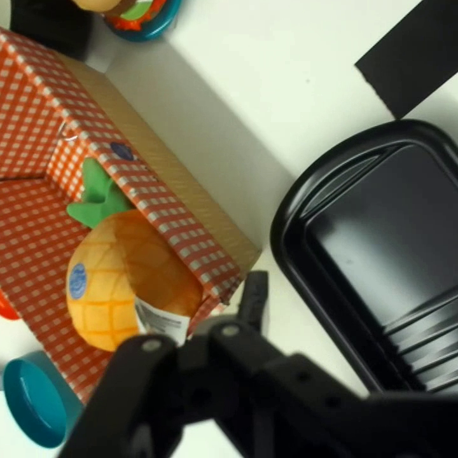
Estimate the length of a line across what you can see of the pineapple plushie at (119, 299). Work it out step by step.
Actual span ~ 7.5 cm
Opposite edges: (79, 333), (174, 253)
Span in pixels = sqrt((174 - 79)**2 + (333 - 253)**2) = 124 px
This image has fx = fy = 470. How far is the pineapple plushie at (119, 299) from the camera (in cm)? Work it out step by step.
Distance = focal length * actual span / span in pixels = 470 * 7.5 / 124 = 28.4 cm
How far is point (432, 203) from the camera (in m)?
0.318
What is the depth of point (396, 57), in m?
0.309
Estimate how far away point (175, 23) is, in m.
0.375
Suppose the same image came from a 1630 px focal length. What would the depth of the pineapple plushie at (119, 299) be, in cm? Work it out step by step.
Distance = focal length * actual span / span in pixels = 1630 * 7.5 / 124 = 98.6 cm
